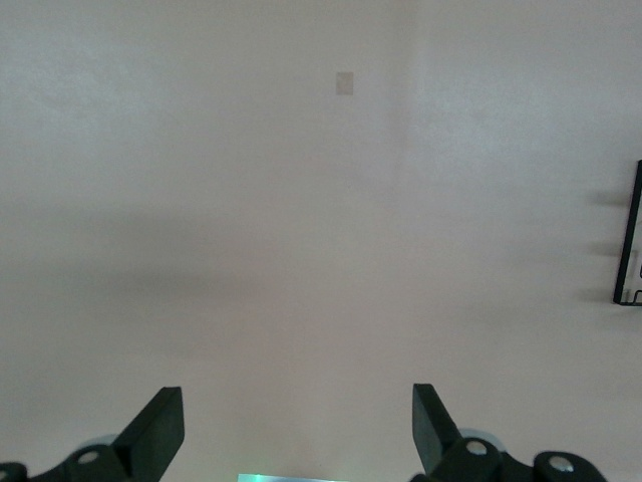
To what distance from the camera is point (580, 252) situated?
59.6cm

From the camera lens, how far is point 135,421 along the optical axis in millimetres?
123

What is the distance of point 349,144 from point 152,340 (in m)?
0.418

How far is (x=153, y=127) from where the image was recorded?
1.742 feet

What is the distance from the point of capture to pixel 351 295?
1.948ft

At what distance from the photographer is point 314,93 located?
20.92 inches

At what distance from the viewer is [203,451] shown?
637 mm

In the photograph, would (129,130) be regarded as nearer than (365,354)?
Yes

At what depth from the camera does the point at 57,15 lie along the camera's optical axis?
0.498m

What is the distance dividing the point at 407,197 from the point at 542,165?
0.667 feet

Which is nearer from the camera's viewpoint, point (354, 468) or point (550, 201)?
point (550, 201)

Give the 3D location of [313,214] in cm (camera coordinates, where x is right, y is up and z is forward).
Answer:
(-1.5, 4.5, 56.5)

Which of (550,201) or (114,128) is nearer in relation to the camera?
(114,128)

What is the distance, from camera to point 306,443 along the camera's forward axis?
0.642 m

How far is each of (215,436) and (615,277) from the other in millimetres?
689

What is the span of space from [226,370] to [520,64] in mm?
622

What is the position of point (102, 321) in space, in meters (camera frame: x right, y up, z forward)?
(-0.335, -0.116, 0.585)
